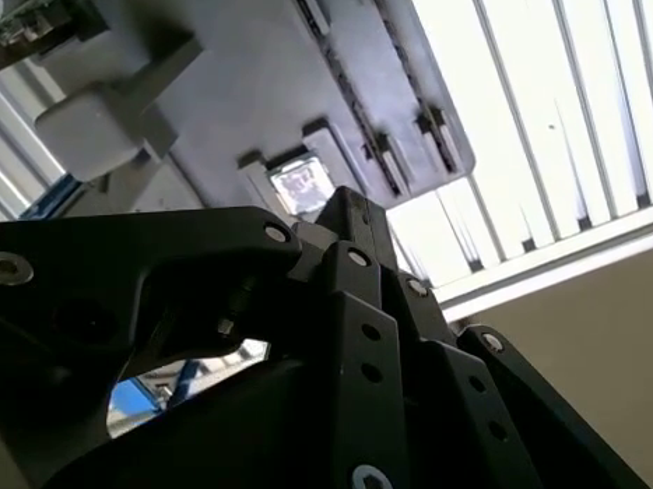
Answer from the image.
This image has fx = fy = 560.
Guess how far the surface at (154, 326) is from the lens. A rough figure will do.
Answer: 4 inches
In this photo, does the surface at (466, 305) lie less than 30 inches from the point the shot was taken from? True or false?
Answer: true
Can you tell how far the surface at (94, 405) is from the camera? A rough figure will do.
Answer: 3 inches
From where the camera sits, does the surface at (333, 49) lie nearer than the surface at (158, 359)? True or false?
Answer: false
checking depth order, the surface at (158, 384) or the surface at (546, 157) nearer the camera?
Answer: the surface at (158, 384)
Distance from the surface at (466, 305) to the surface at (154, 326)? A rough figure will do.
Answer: 14 inches
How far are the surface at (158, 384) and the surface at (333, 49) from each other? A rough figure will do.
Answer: 8 inches
